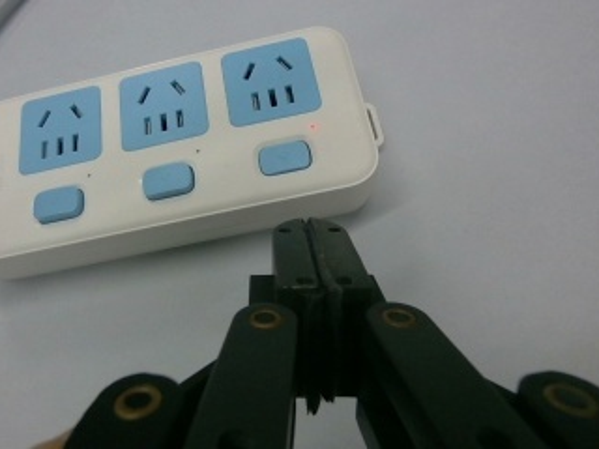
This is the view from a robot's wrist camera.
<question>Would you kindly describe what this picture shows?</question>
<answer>A dark robotic gripper with its jaws closed is in front of a white power strip with blue sockets and switches.</answer>
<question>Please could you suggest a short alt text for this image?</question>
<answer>Black gripper near a white and blue power strip</answer>
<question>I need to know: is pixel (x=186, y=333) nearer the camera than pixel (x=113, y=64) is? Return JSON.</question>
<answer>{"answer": true}</answer>
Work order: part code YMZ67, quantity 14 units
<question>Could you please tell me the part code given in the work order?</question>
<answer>The part code in the work order is YMZ67.</answer>
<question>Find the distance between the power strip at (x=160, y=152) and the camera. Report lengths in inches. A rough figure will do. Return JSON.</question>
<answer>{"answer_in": 6}</answer>
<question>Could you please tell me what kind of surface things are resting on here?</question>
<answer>A plain, pale grey-white surface</answer>
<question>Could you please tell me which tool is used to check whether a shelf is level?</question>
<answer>A spirit level</answer>
